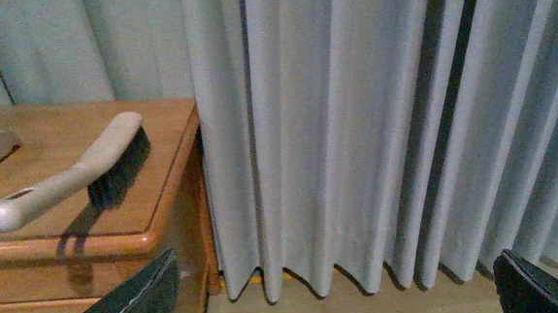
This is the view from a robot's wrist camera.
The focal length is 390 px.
Is the brush @ (107, 168) leftwards compared to the claw? Reply YES or NO.
Answer: YES.
What is the depth gap between the gripper fingertips and the brush @ (107, 168), along the approach direction only?
Answer: 11.5 inches along the approach axis.
